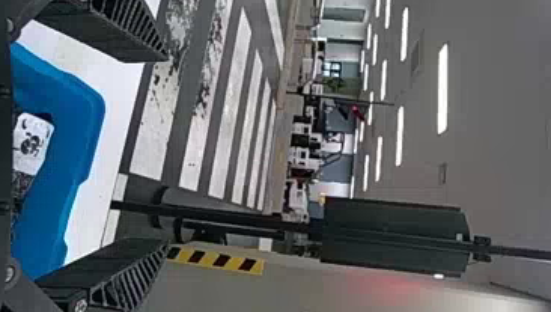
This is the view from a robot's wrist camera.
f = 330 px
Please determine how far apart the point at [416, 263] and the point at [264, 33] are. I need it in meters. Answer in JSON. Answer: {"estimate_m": 4.30}
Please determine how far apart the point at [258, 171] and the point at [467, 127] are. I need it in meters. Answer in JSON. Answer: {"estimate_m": 3.39}
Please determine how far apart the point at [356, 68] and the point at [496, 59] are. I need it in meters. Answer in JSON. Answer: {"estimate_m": 6.63}
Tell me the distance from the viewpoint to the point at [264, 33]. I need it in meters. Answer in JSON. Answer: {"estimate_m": 5.05}
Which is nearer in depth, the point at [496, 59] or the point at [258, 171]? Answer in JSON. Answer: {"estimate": "point at [496, 59]"}
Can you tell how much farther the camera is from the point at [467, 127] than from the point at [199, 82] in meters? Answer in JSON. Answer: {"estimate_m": 0.79}
